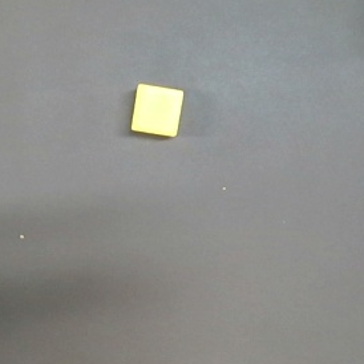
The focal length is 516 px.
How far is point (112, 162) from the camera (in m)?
0.599
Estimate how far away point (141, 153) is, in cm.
59.8
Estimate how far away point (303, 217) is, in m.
0.607
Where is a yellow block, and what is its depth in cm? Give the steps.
Pixel: (157, 110)
Opposite edges: (153, 135), (160, 86)
Size in the image = sqrt((160 - 153)**2 + (135 - 86)**2) = 49 px
Physical size ~ 5.1 cm
Distance from the camera = focal length * physical size / size in the image = 516 * 5.1 / 49 = 53.7 cm
